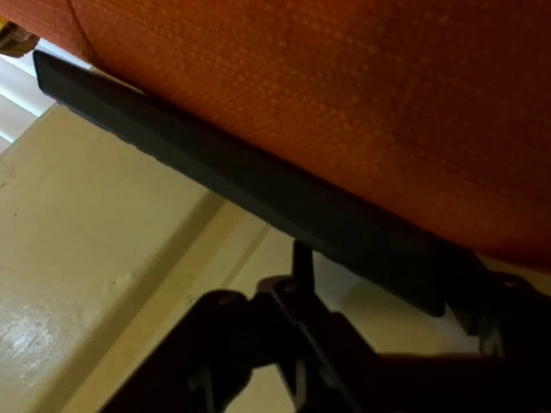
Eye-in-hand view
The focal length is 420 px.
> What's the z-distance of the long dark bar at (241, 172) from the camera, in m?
0.149 m.
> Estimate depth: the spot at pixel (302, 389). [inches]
4.0 in.
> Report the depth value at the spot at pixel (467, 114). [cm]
10.1 cm.
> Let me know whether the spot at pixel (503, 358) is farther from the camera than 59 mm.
Yes.
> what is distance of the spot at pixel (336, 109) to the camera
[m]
0.119 m.
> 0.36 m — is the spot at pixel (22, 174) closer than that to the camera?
Yes.
